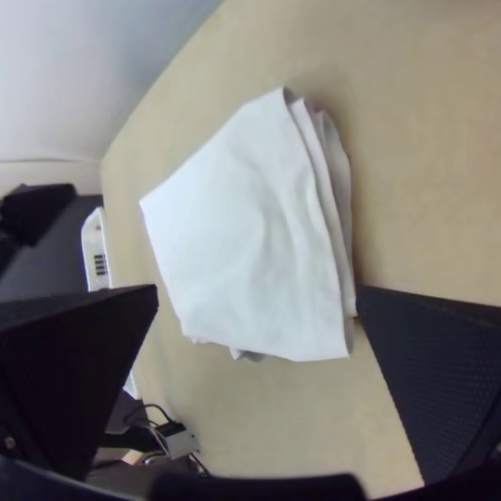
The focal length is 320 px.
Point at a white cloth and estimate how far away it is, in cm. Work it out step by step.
Position in the image: (248, 212)
Edge pixels: (242, 107), (251, 350)
Size in pixels = √((251 − 242)² + (350 − 107)²) = 243 px
True size ≈ 21.6 cm
Depth = focal length × true size / size in pixels = 320 × 21.6 / 243 = 28.4 cm
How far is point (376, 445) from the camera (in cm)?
22.3
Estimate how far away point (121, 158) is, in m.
0.669
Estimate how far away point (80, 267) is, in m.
1.502
